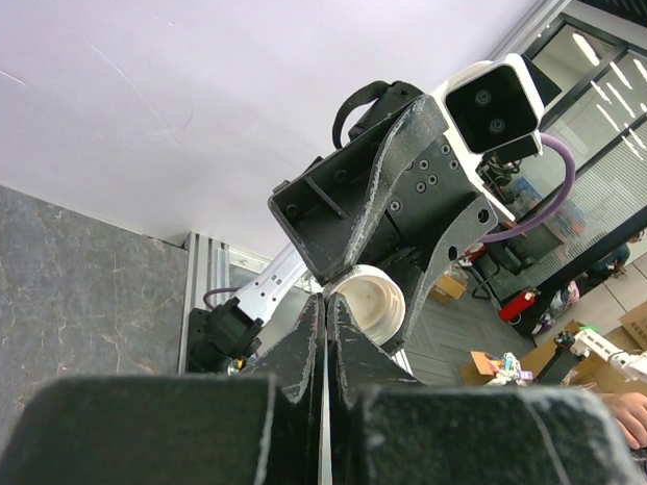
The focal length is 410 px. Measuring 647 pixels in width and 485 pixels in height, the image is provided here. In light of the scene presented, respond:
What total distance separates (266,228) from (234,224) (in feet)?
0.23

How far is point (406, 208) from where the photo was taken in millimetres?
225

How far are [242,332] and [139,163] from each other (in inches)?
15.41

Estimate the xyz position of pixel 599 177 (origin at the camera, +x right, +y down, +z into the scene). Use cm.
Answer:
(258.2, -61.0, 373.6)

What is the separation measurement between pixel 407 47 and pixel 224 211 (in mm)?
480

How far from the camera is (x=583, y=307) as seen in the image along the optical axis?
3.56 m

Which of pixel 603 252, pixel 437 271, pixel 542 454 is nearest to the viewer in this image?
pixel 542 454

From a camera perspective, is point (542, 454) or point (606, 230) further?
point (606, 230)

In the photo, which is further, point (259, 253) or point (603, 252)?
point (603, 252)

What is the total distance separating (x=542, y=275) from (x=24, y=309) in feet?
13.65

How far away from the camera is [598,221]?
3.65 meters

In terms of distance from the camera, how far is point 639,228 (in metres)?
3.40

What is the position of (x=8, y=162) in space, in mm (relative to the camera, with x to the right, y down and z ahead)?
(-541, -137, 706)

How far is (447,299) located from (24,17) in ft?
10.64

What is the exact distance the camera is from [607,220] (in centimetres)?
359.7

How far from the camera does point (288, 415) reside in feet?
0.14

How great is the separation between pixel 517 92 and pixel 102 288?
2.169 ft

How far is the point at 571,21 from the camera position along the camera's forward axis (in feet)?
13.18

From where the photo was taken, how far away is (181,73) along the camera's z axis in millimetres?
670

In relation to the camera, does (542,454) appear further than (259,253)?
No

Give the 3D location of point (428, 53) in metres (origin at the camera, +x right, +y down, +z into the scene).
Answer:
(0.189, -0.340, 0.728)

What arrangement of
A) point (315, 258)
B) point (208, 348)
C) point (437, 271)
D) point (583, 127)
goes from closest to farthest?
point (315, 258) → point (437, 271) → point (208, 348) → point (583, 127)

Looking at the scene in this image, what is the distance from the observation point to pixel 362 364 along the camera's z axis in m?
0.08
